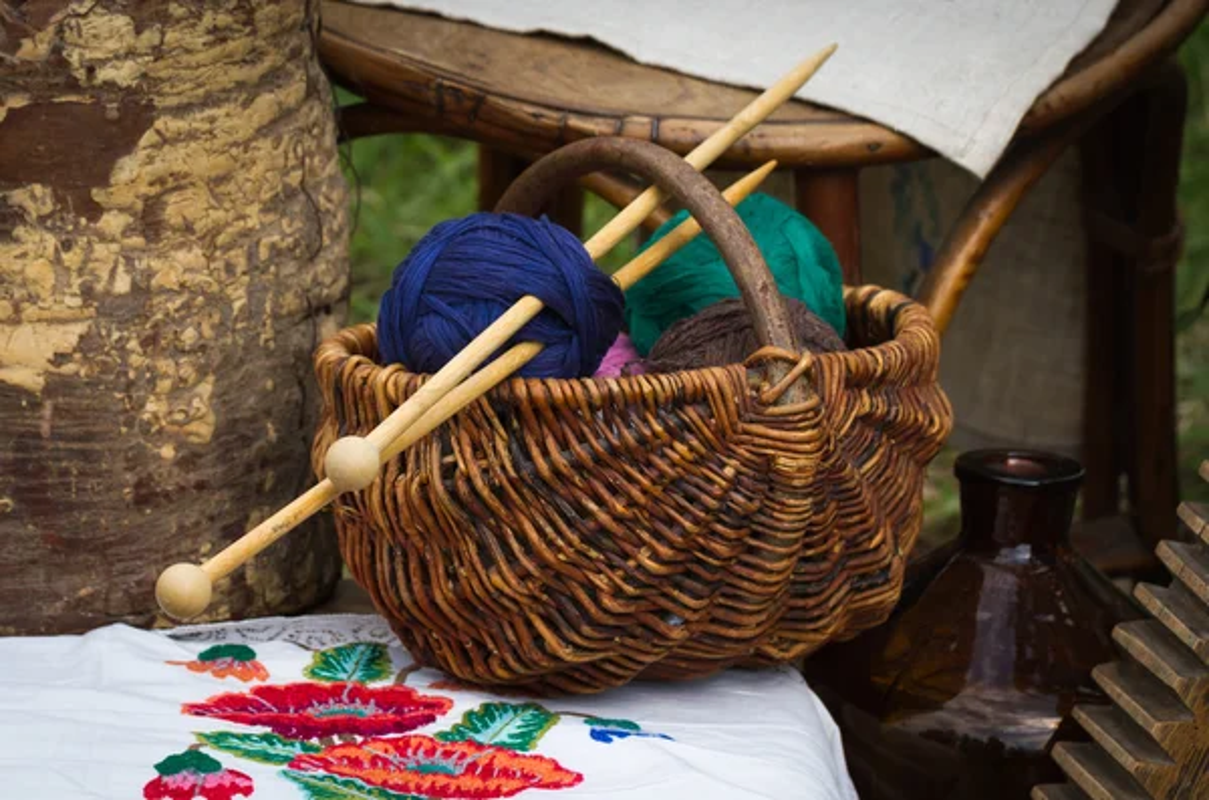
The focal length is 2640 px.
<question>Looking at this photo, what's the depth of the brown ball of yarn @ x=732, y=337 in mm? Tell me briefly.</question>
<answer>That's 1122 millimetres.</answer>
<question>Looking at this photo, what's the depth of the wicker basket in mm? Tell me briefly.</question>
<answer>That's 1041 millimetres.</answer>
<question>Looking at this photo, what's the depth of the basket handle @ x=694, y=202 in mm? Tell me briefly.</question>
<answer>That's 1079 millimetres.</answer>
<question>Looking at this photo, what's the depth of the wooden knitting needle @ x=367, y=450 in mm? Tell me briefly.</question>
<answer>That's 966 millimetres.</answer>
<question>Looking at this photo, what's the depth of the ball of yarn @ x=490, y=287 in mm? Tell me briefly.</question>
<answer>That's 1063 millimetres.</answer>
<question>Looking at this photo, what's the depth of the green ball of yarn @ x=716, y=281 in mm? Tell me briefly.</question>
<answer>That's 1194 millimetres.</answer>
